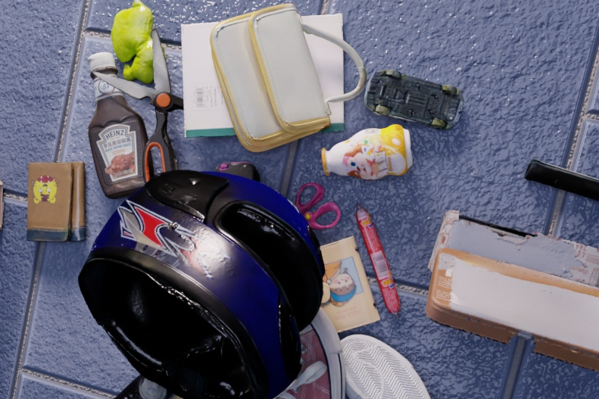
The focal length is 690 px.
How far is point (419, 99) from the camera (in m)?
0.845
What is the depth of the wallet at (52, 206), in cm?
99.4
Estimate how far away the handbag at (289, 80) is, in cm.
86.6
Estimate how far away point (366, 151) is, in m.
0.835
